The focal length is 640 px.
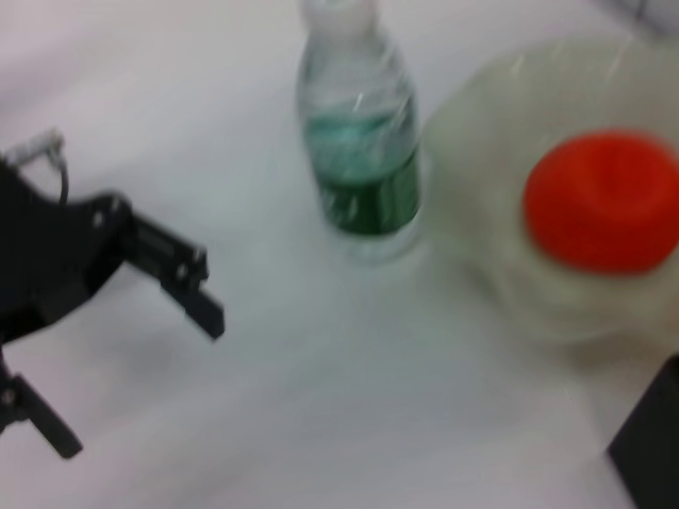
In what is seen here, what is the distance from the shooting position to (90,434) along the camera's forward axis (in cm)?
35.3

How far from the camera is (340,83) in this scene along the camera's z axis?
0.945ft

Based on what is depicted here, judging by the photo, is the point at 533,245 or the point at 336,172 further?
the point at 533,245

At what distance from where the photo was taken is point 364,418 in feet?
1.11

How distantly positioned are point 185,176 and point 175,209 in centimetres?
2.9

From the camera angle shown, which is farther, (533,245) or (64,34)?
(64,34)

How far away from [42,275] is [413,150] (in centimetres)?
18.2

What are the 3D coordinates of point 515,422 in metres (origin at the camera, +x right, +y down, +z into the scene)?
(0.089, 0.085, 0.326)

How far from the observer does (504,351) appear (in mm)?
348

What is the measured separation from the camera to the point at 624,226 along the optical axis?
1.078ft

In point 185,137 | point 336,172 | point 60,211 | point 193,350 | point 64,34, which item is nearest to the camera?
point 60,211

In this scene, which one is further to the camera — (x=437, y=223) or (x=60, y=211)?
(x=437, y=223)

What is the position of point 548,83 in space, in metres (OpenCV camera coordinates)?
(0.129, -0.106, 0.400)

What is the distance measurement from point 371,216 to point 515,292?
0.309 feet

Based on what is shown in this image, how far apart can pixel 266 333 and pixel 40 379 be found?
0.13 metres

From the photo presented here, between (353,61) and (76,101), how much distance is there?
0.31 metres

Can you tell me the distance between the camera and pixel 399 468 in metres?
0.32

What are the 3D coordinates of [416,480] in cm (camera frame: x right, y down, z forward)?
(3.8, 11.1, 31.6)

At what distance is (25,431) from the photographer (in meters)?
0.36

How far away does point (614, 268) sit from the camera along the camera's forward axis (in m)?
0.35

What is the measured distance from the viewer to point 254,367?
1.189 feet

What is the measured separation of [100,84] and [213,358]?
27.3cm

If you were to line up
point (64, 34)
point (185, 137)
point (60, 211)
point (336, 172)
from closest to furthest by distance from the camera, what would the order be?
point (60, 211)
point (336, 172)
point (185, 137)
point (64, 34)
